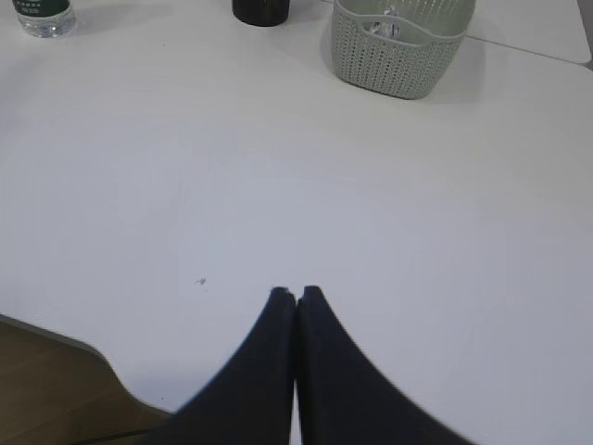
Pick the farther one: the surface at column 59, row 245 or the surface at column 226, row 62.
the surface at column 226, row 62
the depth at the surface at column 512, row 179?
about 47.3cm
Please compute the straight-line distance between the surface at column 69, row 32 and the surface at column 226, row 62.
about 19.3cm
